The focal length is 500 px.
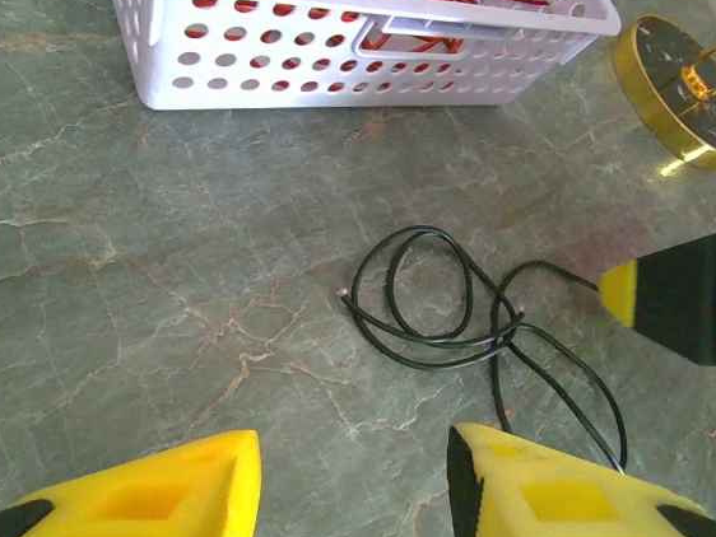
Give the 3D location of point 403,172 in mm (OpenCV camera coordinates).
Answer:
(25, -53, 276)

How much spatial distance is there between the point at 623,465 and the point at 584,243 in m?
0.134

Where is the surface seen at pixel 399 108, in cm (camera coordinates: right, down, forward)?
(2.4, -9.4, 29.4)

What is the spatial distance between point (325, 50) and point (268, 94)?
0.119ft

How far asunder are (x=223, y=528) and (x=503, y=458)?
4.3 centimetres

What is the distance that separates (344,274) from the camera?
0.234 m

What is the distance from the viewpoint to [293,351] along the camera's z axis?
20.9cm

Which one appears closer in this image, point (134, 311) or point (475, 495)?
point (475, 495)

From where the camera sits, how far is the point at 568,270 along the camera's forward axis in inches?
12.15

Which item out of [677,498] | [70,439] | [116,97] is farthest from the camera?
[116,97]

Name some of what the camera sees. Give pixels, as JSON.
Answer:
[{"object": "black cables", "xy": [454, 307]}]

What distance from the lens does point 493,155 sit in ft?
1.039

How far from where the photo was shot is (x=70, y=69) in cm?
21.0

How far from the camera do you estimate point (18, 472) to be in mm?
153

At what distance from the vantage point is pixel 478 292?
0.268 m

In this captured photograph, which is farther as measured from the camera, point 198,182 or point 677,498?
point 198,182

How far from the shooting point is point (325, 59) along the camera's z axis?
22.4cm

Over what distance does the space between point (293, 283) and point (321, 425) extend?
62 millimetres
